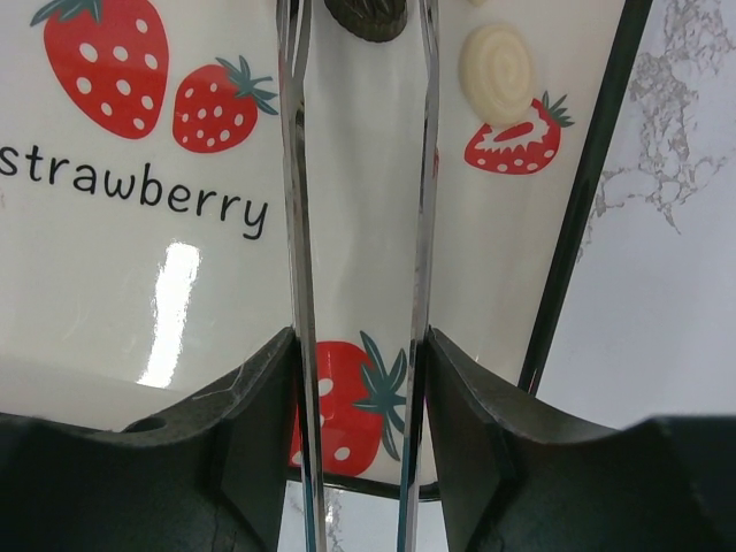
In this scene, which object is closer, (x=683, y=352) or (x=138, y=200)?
(x=138, y=200)

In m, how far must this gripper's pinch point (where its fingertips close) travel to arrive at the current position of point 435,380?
0.03

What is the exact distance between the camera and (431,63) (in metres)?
0.18

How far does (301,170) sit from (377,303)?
0.06 m

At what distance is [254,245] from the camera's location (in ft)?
0.61

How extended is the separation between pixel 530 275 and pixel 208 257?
0.14 m

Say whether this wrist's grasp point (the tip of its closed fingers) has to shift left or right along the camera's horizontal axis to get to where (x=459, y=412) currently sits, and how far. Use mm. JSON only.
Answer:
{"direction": "right", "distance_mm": 21}

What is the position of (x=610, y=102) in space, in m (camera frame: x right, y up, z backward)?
(0.094, 0.067, -0.172)

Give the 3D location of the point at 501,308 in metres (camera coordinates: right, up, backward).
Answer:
(0.059, -0.014, -0.193)

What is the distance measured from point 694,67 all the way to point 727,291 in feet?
0.33

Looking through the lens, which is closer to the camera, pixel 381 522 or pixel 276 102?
pixel 276 102

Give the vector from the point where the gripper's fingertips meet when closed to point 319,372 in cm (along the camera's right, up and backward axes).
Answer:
(-1.8, -2.1, -4.7)

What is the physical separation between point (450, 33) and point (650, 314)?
150mm

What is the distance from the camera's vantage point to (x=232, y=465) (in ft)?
0.24

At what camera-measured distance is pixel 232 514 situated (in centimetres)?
7.5

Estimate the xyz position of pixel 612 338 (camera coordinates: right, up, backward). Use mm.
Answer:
(112, -28, -202)

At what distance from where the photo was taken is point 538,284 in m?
0.19

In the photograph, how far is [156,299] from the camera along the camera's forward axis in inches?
7.40

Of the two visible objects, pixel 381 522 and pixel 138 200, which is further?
pixel 381 522

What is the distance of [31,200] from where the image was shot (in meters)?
0.18

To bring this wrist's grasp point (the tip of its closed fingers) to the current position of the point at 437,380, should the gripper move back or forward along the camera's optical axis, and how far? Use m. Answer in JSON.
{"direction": "back", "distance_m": 0.028}

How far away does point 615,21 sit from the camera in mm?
176

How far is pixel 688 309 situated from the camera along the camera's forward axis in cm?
20.2

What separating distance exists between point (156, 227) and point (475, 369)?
14.2cm

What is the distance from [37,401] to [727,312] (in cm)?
30.8
